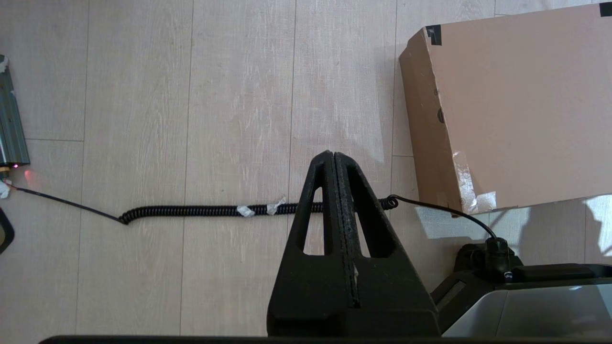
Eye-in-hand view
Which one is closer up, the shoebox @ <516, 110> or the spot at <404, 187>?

shoebox @ <516, 110>

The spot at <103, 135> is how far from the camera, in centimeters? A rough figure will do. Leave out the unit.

55

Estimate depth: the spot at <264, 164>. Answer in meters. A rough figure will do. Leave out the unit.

0.55

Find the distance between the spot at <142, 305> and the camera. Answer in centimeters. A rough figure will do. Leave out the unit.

54

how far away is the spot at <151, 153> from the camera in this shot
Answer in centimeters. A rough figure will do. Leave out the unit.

55

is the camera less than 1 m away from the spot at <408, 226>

Yes.

